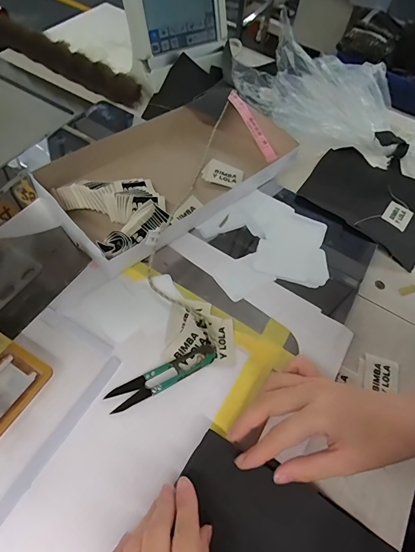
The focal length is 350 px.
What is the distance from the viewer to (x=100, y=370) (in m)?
0.33

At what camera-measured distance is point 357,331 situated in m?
0.40

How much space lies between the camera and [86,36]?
68.5 centimetres

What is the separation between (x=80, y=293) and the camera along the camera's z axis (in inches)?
14.40

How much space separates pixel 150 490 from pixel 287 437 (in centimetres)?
11.9

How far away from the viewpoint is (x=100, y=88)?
1.828 feet

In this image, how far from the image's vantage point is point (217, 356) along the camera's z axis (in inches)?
13.63

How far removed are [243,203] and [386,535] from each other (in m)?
0.37

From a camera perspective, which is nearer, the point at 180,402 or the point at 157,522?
the point at 157,522

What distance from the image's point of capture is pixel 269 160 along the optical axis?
509mm

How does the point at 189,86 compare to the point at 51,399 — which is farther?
the point at 189,86

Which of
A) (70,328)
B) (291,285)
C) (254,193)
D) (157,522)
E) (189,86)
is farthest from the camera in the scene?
(189,86)

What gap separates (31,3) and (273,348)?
8.799ft

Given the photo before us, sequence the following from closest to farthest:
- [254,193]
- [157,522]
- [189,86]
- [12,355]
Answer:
1. [157,522]
2. [12,355]
3. [254,193]
4. [189,86]

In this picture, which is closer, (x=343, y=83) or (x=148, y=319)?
(x=148, y=319)

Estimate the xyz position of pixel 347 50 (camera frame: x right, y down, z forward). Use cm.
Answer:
(68.2, -110.0, 172.5)

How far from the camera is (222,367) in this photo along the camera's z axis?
0.34 m

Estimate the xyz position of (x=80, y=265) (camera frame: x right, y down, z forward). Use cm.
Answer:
(-13.7, -1.1, 38.1)

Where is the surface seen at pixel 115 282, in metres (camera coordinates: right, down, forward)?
(-0.098, 0.007, 0.375)

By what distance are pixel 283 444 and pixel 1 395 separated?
24.3 cm

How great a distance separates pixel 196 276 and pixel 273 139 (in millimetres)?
246

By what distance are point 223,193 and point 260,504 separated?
0.34m

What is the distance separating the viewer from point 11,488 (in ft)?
0.90
